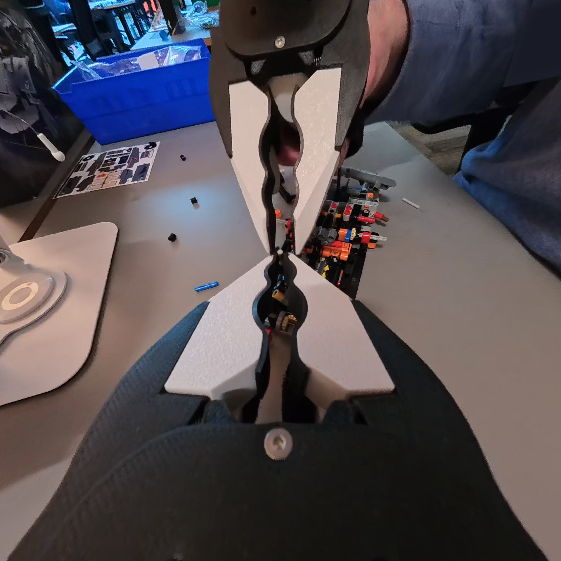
Input: Which is closer: the spot at (250, 169), the spot at (217, 204)?
Output: The spot at (250, 169)
Input: As seen in the photo, which lies farther from the camera: the spot at (387, 351) or the spot at (499, 463)?
Output: The spot at (499, 463)
Input: Report the point-to-point distance between the spot at (217, 204) and the spot at (499, 463). A rough figure will do.
Output: About 37 cm
Input: Where along the depth axis is the spot at (292, 373), counting from the camera? A rough figure will do.
Output: About 8 cm
Input: Please report the distance between the lens and the spot at (68, 248). A rough figure will do.
Output: About 31 cm
Input: please estimate depth for the spot at (43, 30)
A rough figure will do.
Output: About 157 cm
Input: how far between the spot at (43, 30) and the spot at (68, 248)
A rough figure will do.
Output: About 244 cm
